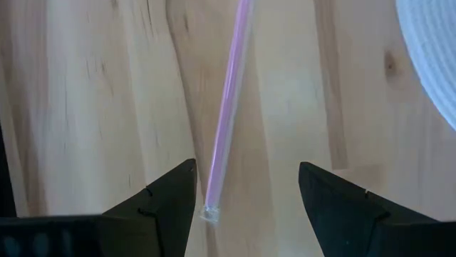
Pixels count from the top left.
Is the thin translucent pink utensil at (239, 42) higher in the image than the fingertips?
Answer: yes
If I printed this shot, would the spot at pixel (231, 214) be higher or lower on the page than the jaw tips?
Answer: lower
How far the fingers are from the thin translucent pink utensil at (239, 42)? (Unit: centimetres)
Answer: 9.3 cm
